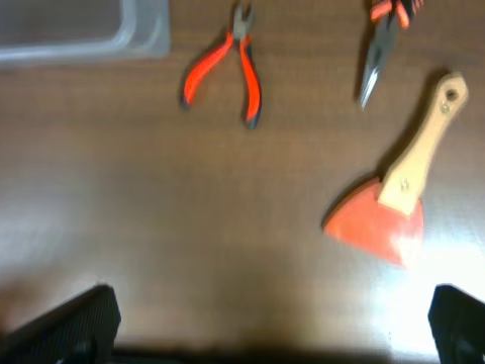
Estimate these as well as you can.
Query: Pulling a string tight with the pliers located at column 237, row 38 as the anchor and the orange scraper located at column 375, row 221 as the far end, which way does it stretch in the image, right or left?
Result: Right
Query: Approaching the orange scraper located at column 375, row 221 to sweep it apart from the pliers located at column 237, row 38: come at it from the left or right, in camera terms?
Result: Left
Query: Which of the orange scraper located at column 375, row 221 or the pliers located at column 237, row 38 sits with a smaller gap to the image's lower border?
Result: The orange scraper
